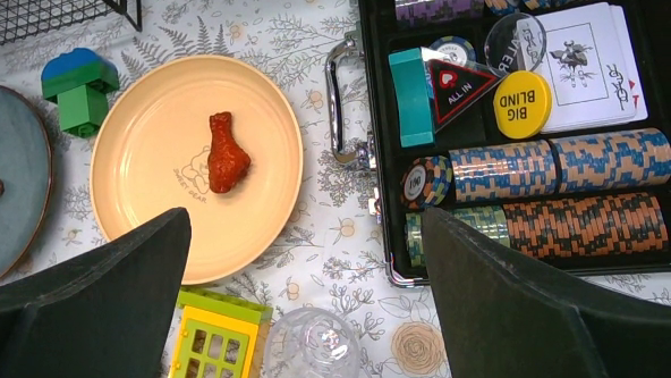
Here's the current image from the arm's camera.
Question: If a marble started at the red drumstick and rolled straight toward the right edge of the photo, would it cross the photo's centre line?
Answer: Yes.

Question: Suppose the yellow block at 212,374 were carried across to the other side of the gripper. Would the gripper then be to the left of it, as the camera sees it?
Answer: Yes.

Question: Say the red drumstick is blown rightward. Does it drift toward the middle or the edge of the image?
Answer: The middle.

